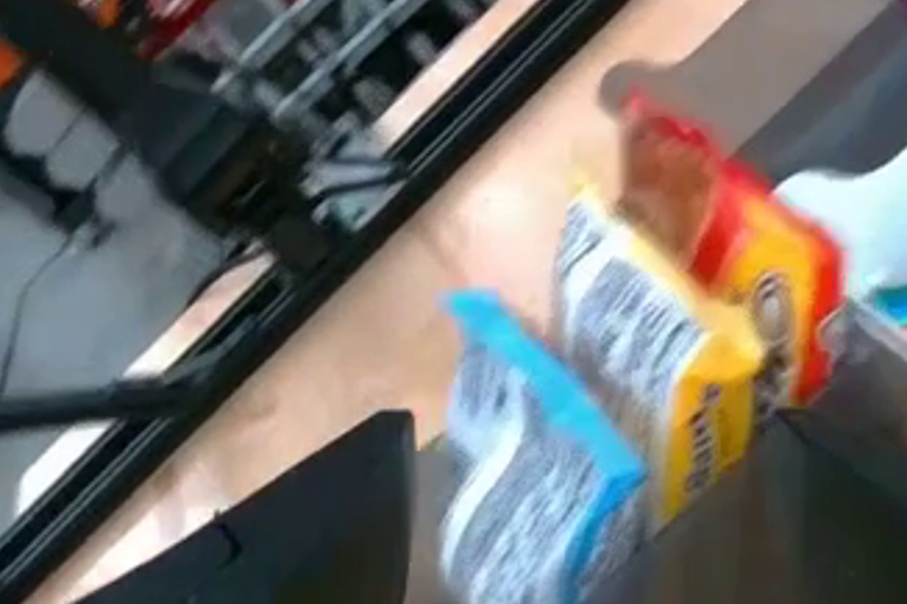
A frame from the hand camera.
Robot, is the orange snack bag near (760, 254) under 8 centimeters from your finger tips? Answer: No.
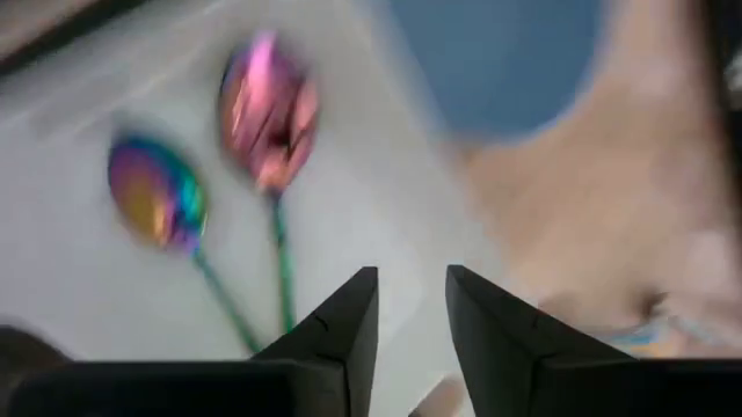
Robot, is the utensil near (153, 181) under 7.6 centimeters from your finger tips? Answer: No.
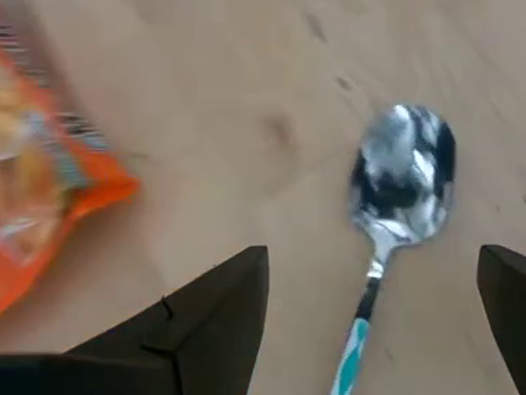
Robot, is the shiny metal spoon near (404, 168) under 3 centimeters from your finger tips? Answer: No.
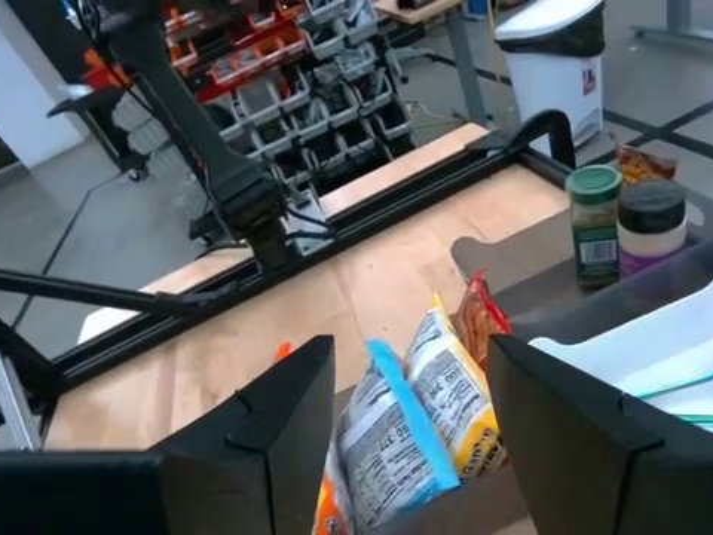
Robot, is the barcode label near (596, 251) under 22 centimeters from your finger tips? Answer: No.
